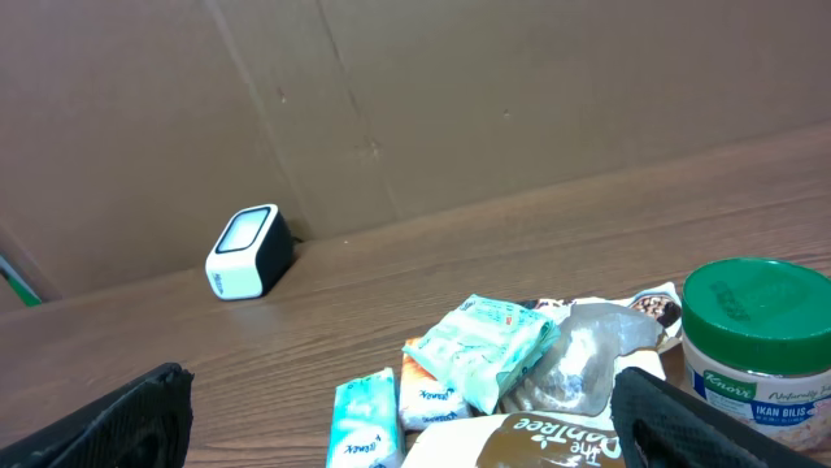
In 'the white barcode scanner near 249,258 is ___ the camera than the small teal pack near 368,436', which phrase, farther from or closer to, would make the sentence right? Farther from.
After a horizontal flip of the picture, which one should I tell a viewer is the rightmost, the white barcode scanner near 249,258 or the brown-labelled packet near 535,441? The white barcode scanner.
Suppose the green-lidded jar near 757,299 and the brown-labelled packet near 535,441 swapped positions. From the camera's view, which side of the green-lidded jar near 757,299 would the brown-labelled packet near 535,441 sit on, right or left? Right.
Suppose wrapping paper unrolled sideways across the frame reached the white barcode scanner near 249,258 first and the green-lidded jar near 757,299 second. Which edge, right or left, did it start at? Left.
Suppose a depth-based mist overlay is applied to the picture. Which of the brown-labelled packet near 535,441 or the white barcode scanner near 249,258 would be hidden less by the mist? The brown-labelled packet.
